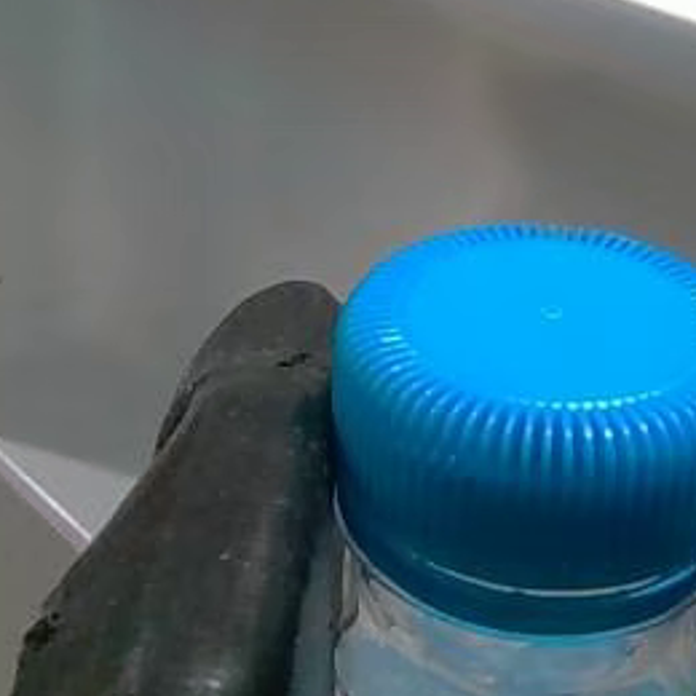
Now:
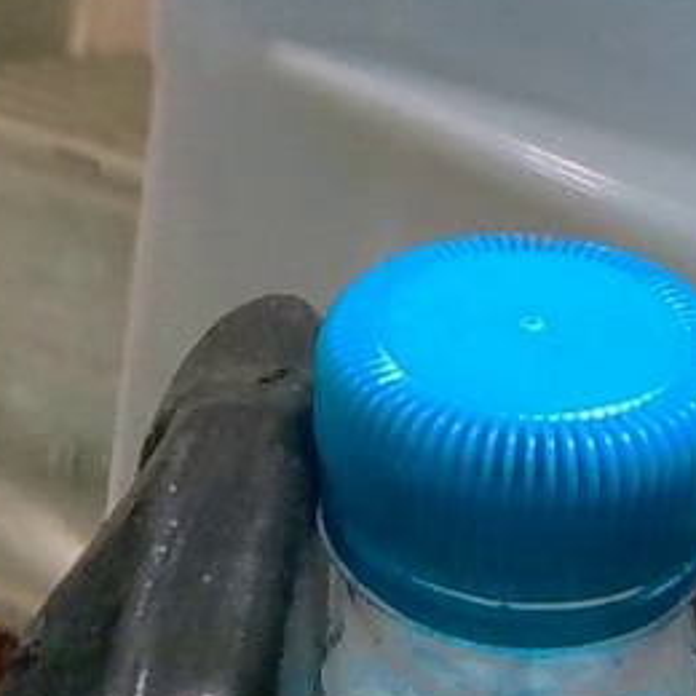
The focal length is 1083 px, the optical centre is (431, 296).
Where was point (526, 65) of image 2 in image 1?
hidden
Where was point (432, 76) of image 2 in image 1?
[109, 466]
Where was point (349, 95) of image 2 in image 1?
[36, 523]
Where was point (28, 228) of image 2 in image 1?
out of view
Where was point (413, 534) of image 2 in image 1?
on the gripper
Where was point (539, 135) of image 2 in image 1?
hidden
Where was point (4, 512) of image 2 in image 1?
out of view
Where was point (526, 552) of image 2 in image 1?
on the gripper
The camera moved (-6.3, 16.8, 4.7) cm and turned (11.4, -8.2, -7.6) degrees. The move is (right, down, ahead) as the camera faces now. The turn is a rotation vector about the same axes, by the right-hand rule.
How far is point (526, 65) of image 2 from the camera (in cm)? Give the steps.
Match in image 1: hidden, so can't triangulate
Depth by eye ≈ 28.8 cm
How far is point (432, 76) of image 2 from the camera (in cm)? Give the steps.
Match in image 1: (109, 466)
Lens distortion: small
Without the rotation = (109, 466) rotated by (-11.4, 8.2, 7.6) degrees = (227, 651)
Parallax in y = 651 - 76 = 575 px
Pixels from centre = 651 - 296 = 355 px
Depth = (focal length × move down - pixels from centre × move ahead) / parallax = (1083 × 16.8 - 355 × 4.7) / 575 = (18194.4 - 1668.5) / 575 = 16525.9 / 575 = 28.7 cm
